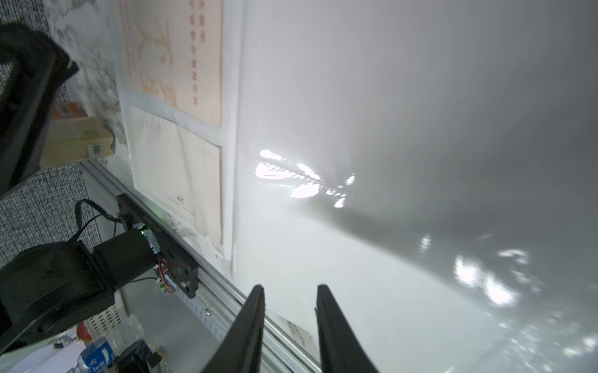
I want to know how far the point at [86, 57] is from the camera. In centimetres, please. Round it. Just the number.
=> 28
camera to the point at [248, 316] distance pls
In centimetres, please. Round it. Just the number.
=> 7
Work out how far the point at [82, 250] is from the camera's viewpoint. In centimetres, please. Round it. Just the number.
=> 26
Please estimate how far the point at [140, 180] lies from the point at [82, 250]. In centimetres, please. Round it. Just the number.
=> 11
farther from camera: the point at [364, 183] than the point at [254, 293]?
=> yes
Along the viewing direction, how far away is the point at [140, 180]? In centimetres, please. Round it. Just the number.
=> 26
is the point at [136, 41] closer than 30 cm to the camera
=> yes
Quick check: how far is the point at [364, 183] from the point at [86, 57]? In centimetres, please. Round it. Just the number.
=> 39
